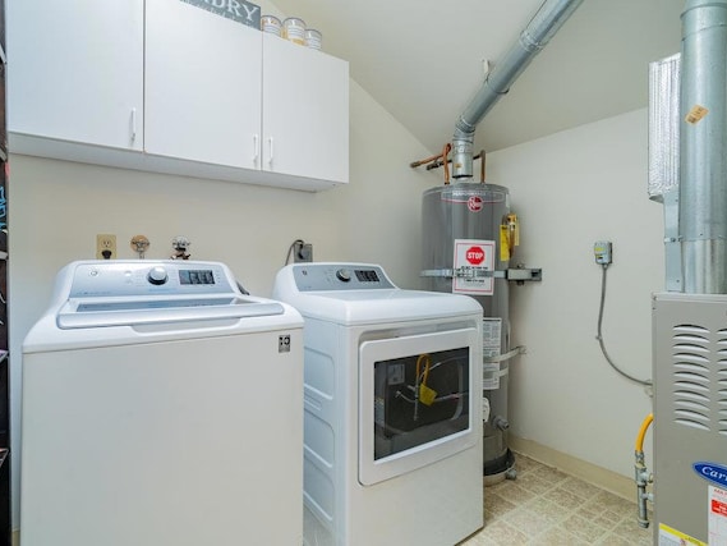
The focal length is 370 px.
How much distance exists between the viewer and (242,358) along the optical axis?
109cm

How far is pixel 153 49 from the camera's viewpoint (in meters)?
1.48

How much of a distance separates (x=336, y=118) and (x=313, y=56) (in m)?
0.32

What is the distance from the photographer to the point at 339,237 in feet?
8.11

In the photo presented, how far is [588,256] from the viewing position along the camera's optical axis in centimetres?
222

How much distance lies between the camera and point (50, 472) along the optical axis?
85 cm

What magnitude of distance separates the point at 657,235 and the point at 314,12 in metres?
2.27

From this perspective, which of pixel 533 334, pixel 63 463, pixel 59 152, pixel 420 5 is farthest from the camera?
pixel 533 334

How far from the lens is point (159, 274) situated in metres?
1.41

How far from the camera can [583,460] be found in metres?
2.23

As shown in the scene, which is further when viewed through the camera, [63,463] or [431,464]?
[431,464]

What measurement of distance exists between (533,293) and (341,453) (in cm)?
174

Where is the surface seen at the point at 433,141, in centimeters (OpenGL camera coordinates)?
(51, 96, -274)

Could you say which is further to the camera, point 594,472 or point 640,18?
point 594,472

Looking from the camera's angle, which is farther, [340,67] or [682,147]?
[340,67]

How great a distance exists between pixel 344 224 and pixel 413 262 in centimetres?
64

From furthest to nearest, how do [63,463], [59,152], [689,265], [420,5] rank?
[420,5] → [59,152] → [689,265] → [63,463]

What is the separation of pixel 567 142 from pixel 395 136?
3.65 ft

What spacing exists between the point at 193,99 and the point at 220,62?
22 centimetres

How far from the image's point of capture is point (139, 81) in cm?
144

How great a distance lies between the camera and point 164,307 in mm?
1214

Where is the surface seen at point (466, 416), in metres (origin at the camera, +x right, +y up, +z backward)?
(0.46, -0.64, -1.68)

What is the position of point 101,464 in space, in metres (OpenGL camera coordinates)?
(-0.65, -0.48, -0.90)
